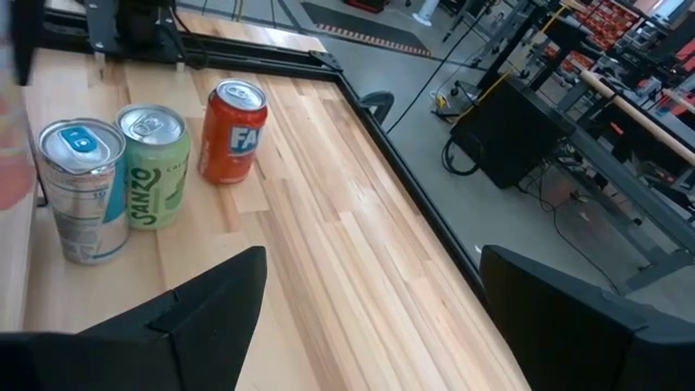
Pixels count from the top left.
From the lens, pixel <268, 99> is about 61.8 centimeters away.
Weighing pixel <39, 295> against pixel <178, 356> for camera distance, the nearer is pixel <178, 356>.
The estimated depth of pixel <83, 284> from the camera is 31.3 centimeters.
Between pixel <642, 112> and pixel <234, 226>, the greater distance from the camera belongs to pixel <642, 112>.
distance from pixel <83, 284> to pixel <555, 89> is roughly 353.6 centimeters
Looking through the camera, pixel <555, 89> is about 301.1 centimeters away.
